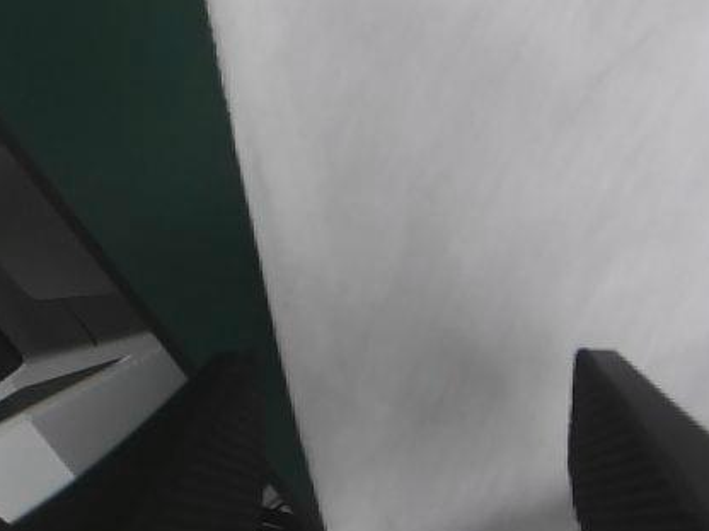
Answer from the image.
> I'd like to know which is nearer the camera: the spot at pixel (150, 17) or the spot at pixel (624, 373).
The spot at pixel (624, 373).
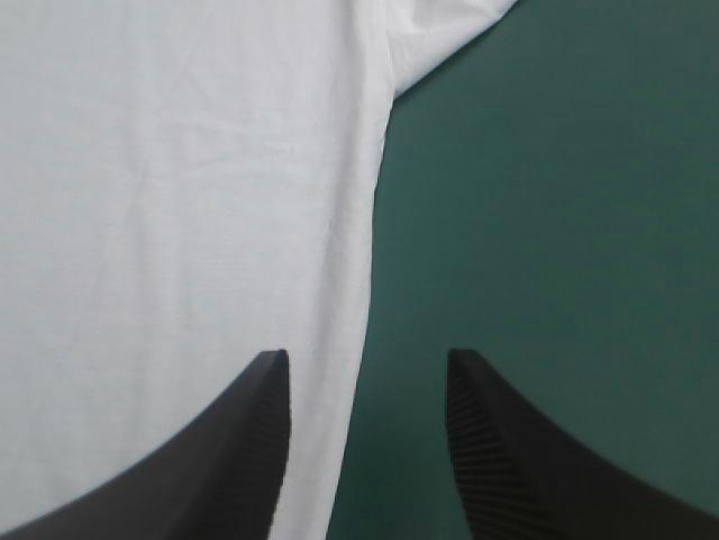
> I'd like to know which is nearer the camera: the spot at pixel (25, 410) or the spot at pixel (298, 105).
The spot at pixel (25, 410).
